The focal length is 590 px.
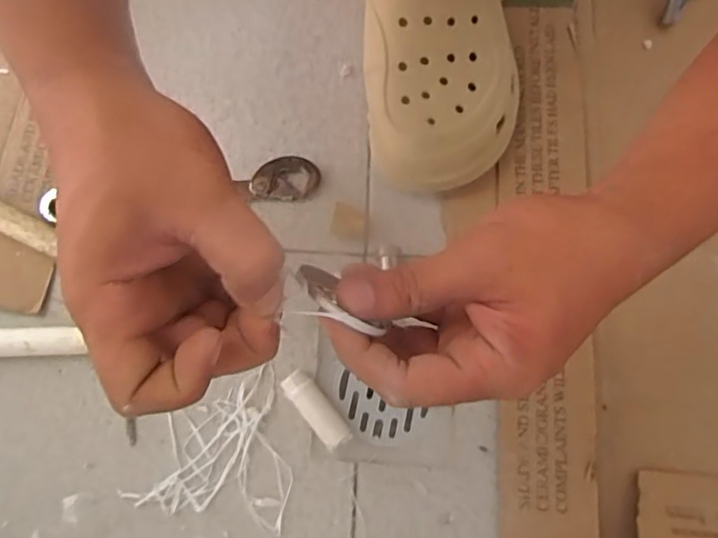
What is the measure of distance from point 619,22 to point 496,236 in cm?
36.7

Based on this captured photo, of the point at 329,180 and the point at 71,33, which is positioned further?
the point at 329,180

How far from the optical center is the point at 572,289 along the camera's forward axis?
0.234 meters

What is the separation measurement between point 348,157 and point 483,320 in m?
0.259

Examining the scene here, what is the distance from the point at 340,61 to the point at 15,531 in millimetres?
425

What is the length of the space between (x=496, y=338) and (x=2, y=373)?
36.1 centimetres

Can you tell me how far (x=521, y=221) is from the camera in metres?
0.240

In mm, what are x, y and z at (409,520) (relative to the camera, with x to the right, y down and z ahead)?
(36, 176, 414)

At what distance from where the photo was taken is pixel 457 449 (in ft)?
1.397

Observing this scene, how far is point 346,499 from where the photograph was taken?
41.4 centimetres

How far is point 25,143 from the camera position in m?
0.450

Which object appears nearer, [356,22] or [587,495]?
[587,495]

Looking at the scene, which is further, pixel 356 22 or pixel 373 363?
pixel 356 22

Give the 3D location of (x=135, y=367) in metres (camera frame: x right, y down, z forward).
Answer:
(-0.083, 0.036, 0.216)

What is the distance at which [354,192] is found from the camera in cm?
46.4

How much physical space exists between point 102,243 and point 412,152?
0.255 meters

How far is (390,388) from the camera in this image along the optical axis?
0.776ft

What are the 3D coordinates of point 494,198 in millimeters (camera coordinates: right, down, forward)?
(105, -55, 465)

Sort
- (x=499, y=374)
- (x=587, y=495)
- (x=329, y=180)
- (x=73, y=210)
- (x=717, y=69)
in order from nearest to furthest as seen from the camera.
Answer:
(x=73, y=210)
(x=499, y=374)
(x=717, y=69)
(x=587, y=495)
(x=329, y=180)

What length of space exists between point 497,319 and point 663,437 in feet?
0.874

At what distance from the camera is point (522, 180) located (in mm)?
465

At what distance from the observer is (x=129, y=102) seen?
22.0 centimetres

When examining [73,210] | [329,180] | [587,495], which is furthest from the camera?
[329,180]
